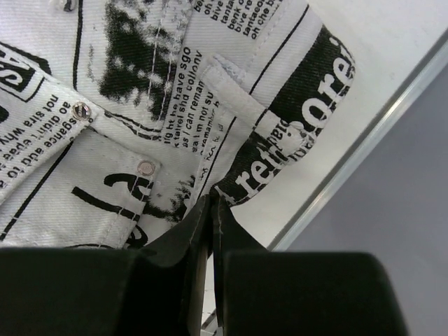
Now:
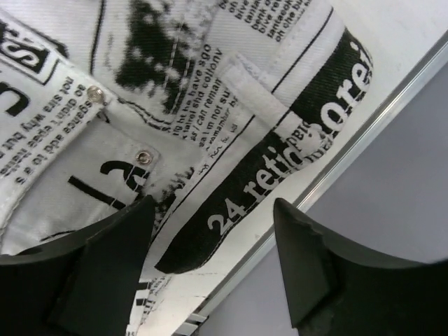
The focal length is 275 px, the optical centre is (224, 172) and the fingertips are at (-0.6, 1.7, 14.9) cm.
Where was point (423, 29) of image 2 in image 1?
[414, 38]
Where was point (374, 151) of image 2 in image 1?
[383, 151]
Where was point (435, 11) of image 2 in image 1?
[423, 20]
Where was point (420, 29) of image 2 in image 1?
[411, 37]
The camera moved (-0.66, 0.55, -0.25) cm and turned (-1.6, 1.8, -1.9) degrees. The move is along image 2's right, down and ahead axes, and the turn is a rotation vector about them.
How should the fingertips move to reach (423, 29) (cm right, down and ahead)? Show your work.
In image 1: (414, 38)
Lens distortion: too large to triangulate
Depth ≈ 13.5 cm
Right of the camera ≈ 9.9 cm
Down from the camera ≈ -7.1 cm
Offset = (right, down, depth) - fingertips = (9.9, -7.1, 13.5) - (-0.6, 1.7, 14.9) = (10.5, -8.8, -1.4) cm
Would closing now pinch that exact spot? no
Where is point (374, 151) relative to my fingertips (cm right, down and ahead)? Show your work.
In image 1: (383, 151)
Lens distortion: small
With the camera's turn undone = (383, 151) rotated by (1.6, -1.8, 1.9) degrees = (373, 149)
Shift in y = 149 - 151 = -2 px, too small to triangulate
Depth ≈ 18.5 cm
Right of the camera = (x - centre x) * depth / focal length = (374 - 224) * 18.5 / 275 = 10.1 cm
Down from the camera = (y - centre y) * depth / focal length = (151 - 172) * 18.5 / 275 = -1.4 cm
Offset = (right, down, depth) - fingertips = (10.1, -1.4, 18.5) - (-0.6, 1.7, 14.9) = (10.7, -3.1, 3.6) cm
Would closing now pinch that exact spot? no
